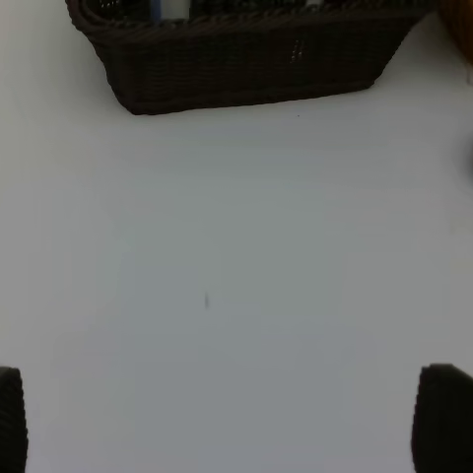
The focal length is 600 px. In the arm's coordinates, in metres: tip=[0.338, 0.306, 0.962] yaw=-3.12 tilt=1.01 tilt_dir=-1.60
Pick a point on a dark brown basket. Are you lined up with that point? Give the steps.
Dark brown basket: at (238, 54)
Where the gripper would land if lowered vertically: below the image
Gap right in the image ≈ 0.045 m
Gap up in the image ≈ 0.352 m
Image right, in the arm's axes = (cos(yaw), sin(yaw)) = (cos(-3.12), sin(-3.12)) = (-1.000, -0.022)
Image up, in the arm's axes = (-sin(yaw), cos(yaw)) = (0.022, -1.000)
Move = gap right · image right + gap up · image up = 0.045 · (-1.000, -0.022) + 0.352 · (0.022, -1.000) = (-0.037, -0.353) m
New position = tip + move = (0.338, 0.306) + (-0.037, -0.353) = (0.301, -0.047) m
Length of the move = √((-0.037)² + (-0.353)²) = 0.355 m
Lined up (within 0.02 m)? 0.355 ≥ 0.02, so no
